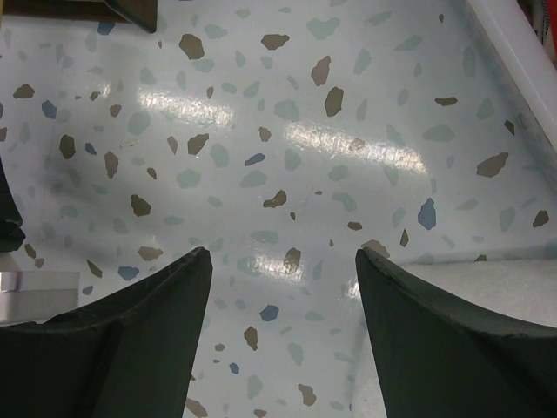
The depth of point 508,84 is 0.210 m.
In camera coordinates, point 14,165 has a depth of 0.283 m.
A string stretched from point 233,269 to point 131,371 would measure 0.191 m.
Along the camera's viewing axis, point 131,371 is 0.075 m out.
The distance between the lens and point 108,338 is 0.066 m.
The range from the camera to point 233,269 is 0.266 m.
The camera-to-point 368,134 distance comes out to 0.240 m.
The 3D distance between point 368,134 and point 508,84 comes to 0.089 m.
